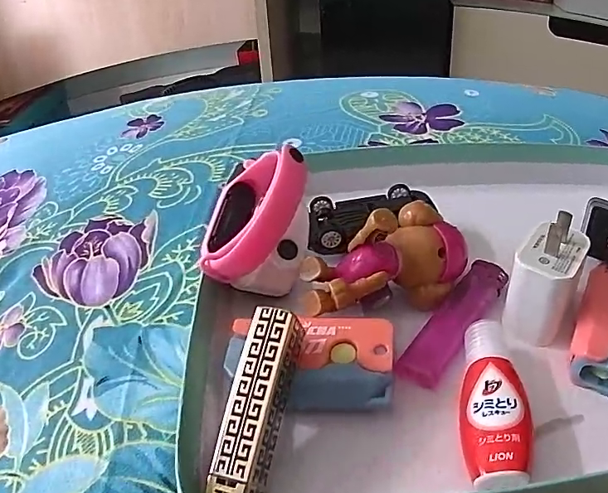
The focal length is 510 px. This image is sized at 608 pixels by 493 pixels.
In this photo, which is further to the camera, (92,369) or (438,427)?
(92,369)

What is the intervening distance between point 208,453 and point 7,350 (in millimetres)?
161

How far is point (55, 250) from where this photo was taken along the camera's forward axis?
334 mm

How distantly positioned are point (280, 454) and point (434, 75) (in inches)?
51.19

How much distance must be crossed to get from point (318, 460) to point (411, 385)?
52 mm

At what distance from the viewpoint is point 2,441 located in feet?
0.687

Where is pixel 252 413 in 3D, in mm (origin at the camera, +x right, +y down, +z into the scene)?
(-19, 57, 168)

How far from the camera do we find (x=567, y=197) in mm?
308

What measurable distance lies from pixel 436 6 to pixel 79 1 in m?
1.055

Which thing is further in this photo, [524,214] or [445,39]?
[445,39]

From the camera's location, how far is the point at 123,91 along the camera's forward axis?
5.799 feet

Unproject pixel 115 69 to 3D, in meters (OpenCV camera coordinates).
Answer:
(-0.692, -0.681, 1.708)

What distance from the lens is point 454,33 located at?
49.32 inches

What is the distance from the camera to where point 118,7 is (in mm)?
1395

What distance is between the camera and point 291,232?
23.0 cm

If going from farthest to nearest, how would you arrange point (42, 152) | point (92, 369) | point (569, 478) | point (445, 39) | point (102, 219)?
point (445, 39) → point (42, 152) → point (102, 219) → point (92, 369) → point (569, 478)

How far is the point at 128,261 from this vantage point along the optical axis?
311 millimetres
